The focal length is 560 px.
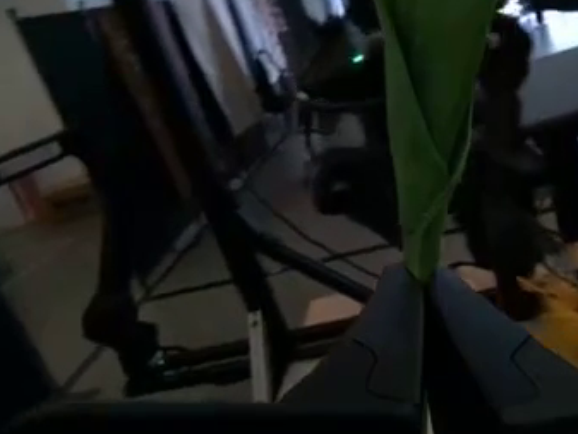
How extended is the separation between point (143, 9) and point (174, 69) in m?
0.077

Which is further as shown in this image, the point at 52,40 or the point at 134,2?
the point at 52,40

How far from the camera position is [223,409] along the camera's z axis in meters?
0.036

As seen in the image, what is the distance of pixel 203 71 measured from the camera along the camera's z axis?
4.402 meters

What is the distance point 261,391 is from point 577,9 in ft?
3.395

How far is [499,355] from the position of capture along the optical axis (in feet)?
0.217

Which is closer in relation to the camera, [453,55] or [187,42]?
[453,55]

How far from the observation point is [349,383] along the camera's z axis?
0.203 feet

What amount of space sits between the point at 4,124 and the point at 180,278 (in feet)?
7.624

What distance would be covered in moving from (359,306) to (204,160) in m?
0.348

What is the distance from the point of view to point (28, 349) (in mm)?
2658

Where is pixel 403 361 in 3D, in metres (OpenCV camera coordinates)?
(0.014, 0.017, 0.066)

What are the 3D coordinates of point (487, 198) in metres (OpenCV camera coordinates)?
(0.176, -0.016, 0.471)

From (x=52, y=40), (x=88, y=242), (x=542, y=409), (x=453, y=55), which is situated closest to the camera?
(x=542, y=409)

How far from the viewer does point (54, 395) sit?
2.717 m

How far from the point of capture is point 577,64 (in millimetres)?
1261

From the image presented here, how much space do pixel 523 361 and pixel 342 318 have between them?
82.5 cm

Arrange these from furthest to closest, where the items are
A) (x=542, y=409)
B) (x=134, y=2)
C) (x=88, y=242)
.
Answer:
(x=88, y=242)
(x=134, y=2)
(x=542, y=409)

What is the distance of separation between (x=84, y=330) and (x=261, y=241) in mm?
330

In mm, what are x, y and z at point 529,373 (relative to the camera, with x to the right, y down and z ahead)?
(28, 18, 62)

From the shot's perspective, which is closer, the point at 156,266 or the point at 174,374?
the point at 174,374

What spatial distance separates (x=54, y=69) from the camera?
324.4 centimetres

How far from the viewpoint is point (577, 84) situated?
3.671 feet
